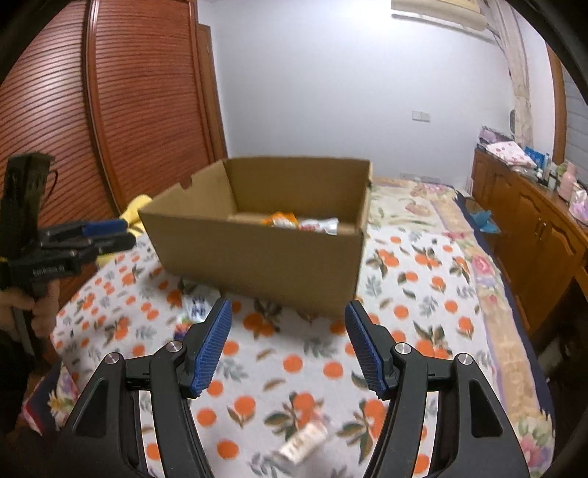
Q1. How much larger is the depth of the spot at <351, 78> than that of the slatted wooden wardrobe near <121, 110>?
A1. It's 873 mm deeper.

Q2. From the camera, how far is the spot at <245, 165>?
A2. Approximately 437 mm.

Q3. farther from camera: the spot at <264, 94> or the spot at <245, 368>?
A3. I think the spot at <264, 94>.

